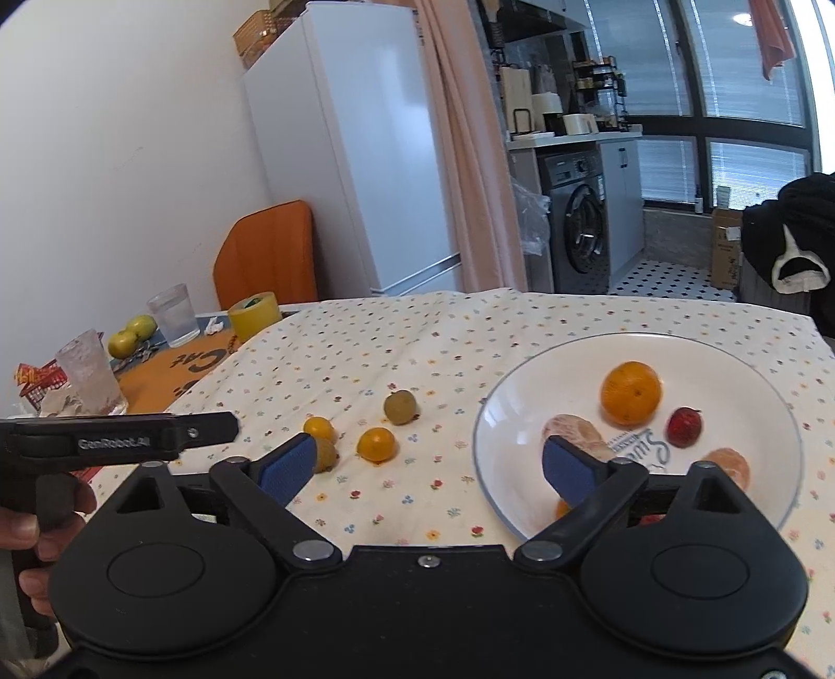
- Judging by the image, how wide do you think the small round fruit @ (378,444) is?
- 2.8 cm
- Which is the closer of the two, the small round fruit @ (378,444) or the small orange citrus @ (630,390)?
- The small orange citrus
- Estimate how far from the lens the white plate @ (746,416) is.
- 18.7 cm
